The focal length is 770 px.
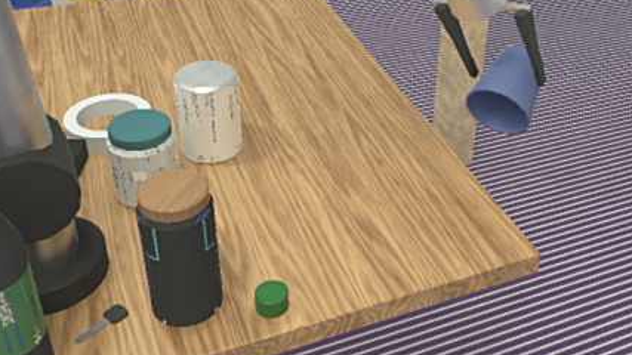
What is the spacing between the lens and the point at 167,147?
877mm

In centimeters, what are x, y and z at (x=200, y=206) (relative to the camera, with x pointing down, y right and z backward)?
(2.4, -9.9, -69.5)

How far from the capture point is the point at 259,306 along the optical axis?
0.768 metres

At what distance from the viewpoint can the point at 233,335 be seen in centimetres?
75.9

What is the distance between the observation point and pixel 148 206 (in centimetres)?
68.5

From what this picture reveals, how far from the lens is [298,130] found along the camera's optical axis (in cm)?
103.4

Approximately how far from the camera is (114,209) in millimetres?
912

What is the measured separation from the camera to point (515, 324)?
6.059 ft

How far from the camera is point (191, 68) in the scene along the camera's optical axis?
94.7cm

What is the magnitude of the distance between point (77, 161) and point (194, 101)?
15.7cm

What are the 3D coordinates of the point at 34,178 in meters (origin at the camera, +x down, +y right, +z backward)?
(-0.002, -0.240, -0.705)
